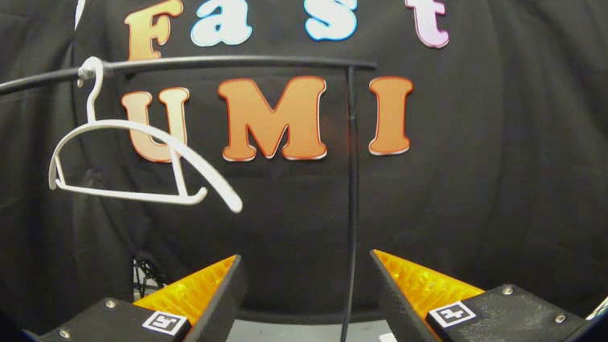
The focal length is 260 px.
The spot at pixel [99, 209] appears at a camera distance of 0.94 m.
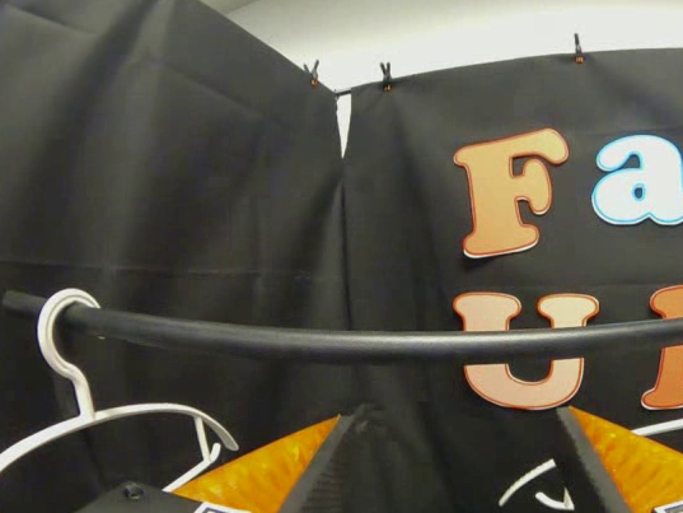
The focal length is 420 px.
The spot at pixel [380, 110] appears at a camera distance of 1.19 m.
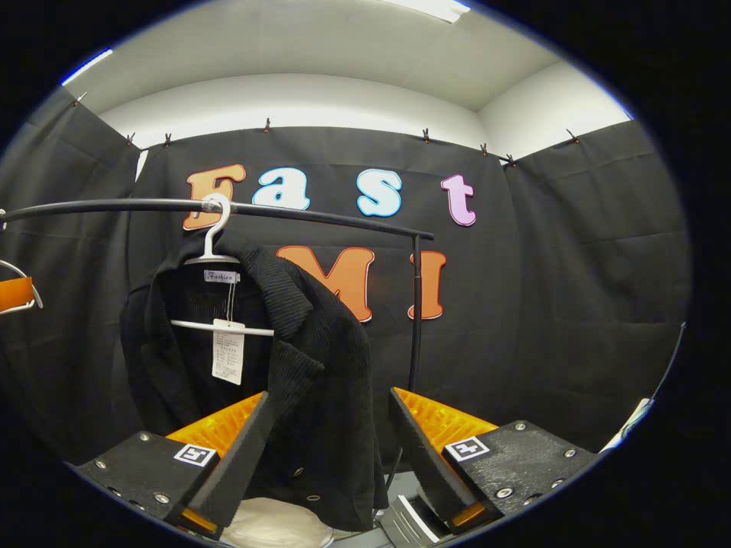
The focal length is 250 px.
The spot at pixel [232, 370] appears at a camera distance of 0.29 m.
